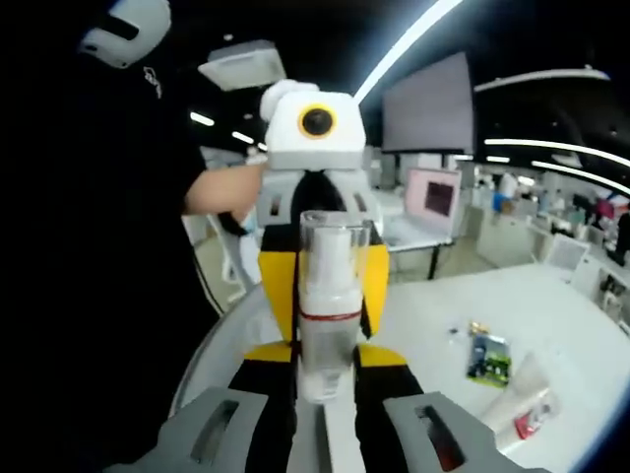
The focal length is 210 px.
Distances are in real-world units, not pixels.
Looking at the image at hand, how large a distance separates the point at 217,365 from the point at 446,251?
314.8 cm

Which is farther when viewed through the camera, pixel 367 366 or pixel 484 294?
pixel 484 294

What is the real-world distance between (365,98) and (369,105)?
0.354 m

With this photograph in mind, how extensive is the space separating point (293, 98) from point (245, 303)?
26.0cm

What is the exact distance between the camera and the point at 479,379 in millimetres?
263

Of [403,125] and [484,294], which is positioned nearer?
[484,294]

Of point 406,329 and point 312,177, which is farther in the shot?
point 406,329

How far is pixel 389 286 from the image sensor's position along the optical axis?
2.091 feet

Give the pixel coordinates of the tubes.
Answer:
(522, 410)

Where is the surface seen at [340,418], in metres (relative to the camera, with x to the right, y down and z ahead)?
(0.020, 0.272, 0.247)

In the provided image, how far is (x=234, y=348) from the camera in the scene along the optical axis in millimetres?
220

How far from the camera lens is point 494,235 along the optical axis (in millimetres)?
2153

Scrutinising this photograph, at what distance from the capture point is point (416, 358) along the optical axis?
1.174ft

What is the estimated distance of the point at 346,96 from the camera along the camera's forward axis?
0.406ft

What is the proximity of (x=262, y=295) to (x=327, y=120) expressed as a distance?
0.267m

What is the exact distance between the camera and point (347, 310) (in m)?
0.086

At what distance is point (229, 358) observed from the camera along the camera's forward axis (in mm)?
204

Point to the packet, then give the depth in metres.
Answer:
(487,359), 0.303 metres

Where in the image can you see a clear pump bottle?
(327, 326)

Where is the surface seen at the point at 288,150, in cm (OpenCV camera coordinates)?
(-2.9, -7.2, 14.4)
